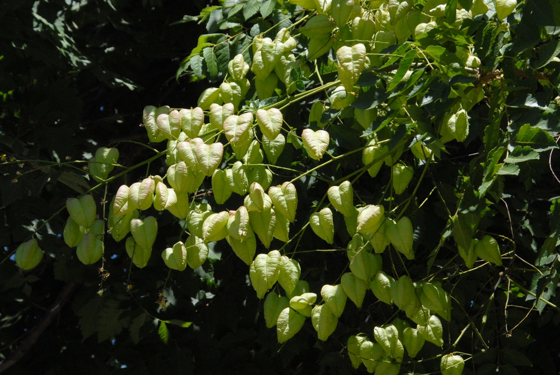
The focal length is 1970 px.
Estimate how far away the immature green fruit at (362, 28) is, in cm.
260.0
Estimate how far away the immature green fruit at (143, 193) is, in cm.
259.0
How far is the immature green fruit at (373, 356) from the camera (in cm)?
248.0
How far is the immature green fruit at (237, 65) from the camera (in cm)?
262.0
